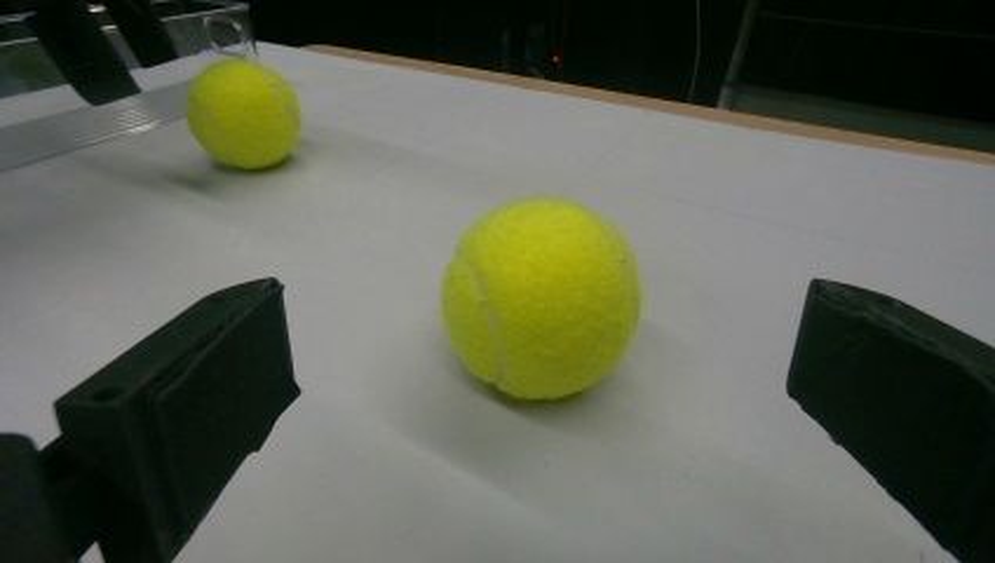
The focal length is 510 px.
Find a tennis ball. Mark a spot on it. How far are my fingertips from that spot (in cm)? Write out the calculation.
Where the fingertips would meet: pixel (537, 311), depth: about 11.2 cm
Tennis ball: pixel (540, 277), depth: about 14.1 cm
Ahead = object depth - fingertip depth = 14.1 - 11.2 = 2.9 cm
Right of the fingertips: about 0.3 cm
Down from the fingertips: about -0.7 cm
Straight-line distance = sqrt(ahead^2 + right^2 + down^2) = sqrt(2.9^2 + 0.3^2 + (-0.7)^2) = 3.0 cm
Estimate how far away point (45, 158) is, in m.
0.343
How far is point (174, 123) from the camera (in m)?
0.401
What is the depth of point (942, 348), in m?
0.066
